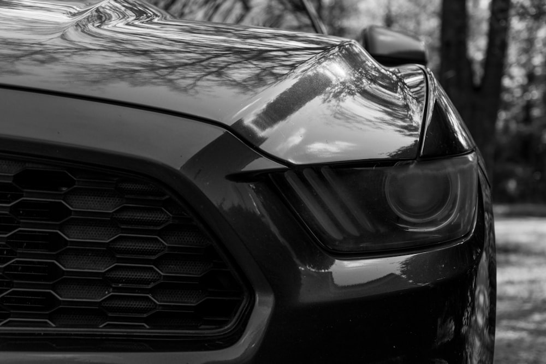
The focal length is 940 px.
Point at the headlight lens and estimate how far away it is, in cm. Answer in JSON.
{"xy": [385, 203], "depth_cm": 197.7}
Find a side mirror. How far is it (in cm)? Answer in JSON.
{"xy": [393, 46], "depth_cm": 311.3}
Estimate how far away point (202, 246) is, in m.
1.974
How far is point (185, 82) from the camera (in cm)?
203.3
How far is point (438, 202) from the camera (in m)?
2.009
